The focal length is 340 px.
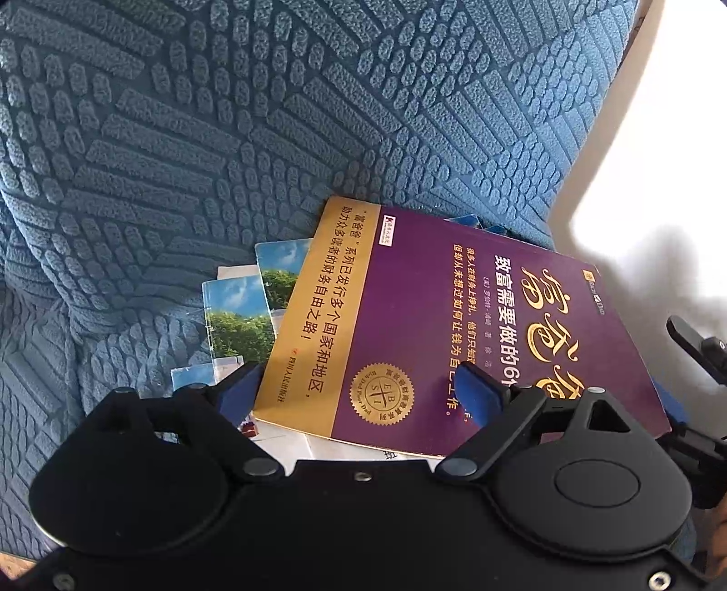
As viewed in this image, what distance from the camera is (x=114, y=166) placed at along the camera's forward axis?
127 mm

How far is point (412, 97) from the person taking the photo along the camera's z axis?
0.169 m

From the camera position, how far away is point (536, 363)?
0.163 meters

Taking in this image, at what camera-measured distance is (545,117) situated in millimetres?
189

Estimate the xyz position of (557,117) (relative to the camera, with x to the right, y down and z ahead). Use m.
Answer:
(0.133, -0.117, 0.189)

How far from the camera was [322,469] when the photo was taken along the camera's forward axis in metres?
0.061

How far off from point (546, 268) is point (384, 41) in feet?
0.576

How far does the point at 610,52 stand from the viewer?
14.0cm

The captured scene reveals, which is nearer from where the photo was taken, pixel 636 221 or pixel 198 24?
pixel 198 24

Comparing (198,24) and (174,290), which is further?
(174,290)

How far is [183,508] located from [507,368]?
15.4 centimetres

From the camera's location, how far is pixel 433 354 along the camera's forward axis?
6.14 inches

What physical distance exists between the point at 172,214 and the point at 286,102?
0.283 feet

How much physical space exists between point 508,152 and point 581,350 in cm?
14.1

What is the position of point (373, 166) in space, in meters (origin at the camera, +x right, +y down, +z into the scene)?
(0.006, -0.075, 0.203)

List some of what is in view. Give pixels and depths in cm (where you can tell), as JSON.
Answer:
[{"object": "blue textured sofa", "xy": [227, 137], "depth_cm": 15.1}, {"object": "bright white wall", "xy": [659, 159]}]

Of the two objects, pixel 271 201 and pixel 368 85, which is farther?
pixel 271 201

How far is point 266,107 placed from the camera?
0.148 meters
